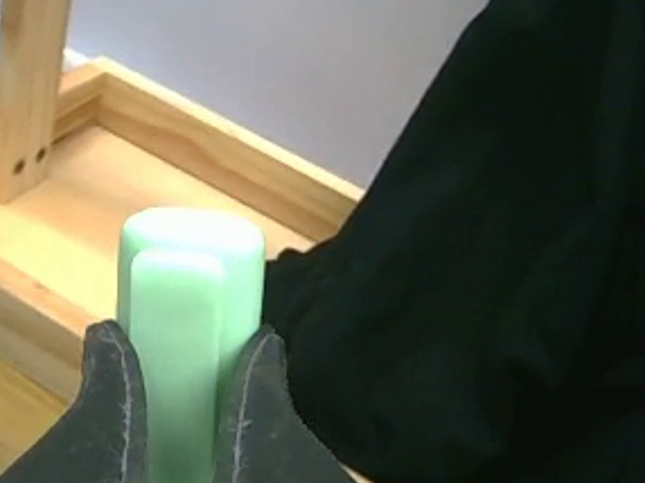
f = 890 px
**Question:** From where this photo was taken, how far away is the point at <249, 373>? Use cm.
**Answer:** about 12.2 cm

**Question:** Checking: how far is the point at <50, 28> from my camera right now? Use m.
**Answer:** about 0.497 m

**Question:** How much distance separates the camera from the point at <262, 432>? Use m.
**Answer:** about 0.100 m

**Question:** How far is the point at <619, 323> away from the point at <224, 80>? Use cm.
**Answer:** about 40.1 cm

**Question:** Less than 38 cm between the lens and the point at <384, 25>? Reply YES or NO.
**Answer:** NO

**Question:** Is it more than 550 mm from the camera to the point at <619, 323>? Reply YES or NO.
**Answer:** NO

